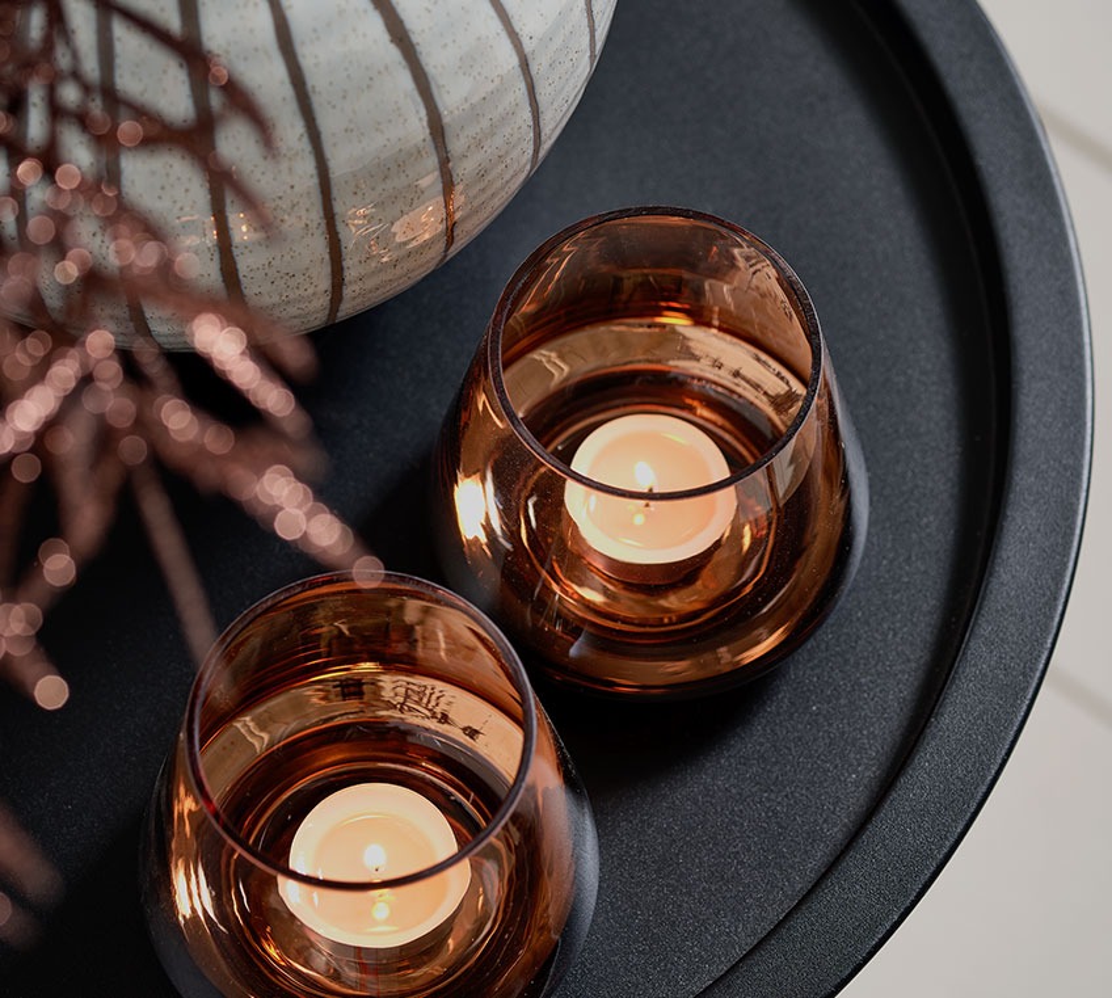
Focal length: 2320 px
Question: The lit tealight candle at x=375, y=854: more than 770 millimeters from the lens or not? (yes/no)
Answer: no

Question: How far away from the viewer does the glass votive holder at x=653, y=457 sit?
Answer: 531 millimeters

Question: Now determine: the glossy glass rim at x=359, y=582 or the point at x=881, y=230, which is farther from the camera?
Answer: the point at x=881, y=230

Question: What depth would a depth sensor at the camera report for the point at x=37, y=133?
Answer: 446 millimeters

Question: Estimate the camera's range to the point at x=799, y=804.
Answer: 512 millimeters

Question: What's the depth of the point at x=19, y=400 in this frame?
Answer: 528 millimeters

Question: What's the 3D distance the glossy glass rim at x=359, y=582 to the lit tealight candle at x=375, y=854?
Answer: 66 millimeters

